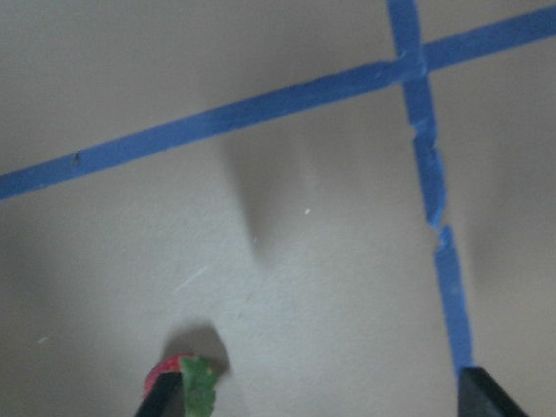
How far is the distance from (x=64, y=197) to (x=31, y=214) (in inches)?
0.74

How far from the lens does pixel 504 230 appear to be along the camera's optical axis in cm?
17.8

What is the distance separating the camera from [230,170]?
0.604 ft

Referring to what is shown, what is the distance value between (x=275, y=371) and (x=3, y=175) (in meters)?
0.15

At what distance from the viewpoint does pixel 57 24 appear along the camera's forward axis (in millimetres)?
176

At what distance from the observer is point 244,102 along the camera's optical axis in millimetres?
176

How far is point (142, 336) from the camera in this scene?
210 mm

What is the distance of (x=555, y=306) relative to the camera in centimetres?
18.4

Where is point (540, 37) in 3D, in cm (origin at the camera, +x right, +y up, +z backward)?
(9.3, 6.0, -15.9)

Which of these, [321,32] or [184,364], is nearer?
[321,32]

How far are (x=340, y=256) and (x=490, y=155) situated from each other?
70 mm

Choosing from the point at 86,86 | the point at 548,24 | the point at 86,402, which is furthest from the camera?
the point at 86,402

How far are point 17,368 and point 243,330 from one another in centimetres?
11.8

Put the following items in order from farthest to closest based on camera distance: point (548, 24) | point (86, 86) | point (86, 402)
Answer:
point (86, 402), point (86, 86), point (548, 24)

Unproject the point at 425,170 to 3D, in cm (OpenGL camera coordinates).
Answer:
(5.7, 1.5, -17.5)

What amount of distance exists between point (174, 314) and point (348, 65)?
130 mm

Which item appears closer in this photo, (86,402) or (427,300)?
(427,300)

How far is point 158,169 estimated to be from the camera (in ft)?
0.61

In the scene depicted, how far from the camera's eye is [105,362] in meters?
0.22

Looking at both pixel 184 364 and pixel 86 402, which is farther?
pixel 86 402

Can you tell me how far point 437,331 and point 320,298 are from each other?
0.05m

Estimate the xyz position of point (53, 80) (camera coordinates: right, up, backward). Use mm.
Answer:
(-90, 51, -182)

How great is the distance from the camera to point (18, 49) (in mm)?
180
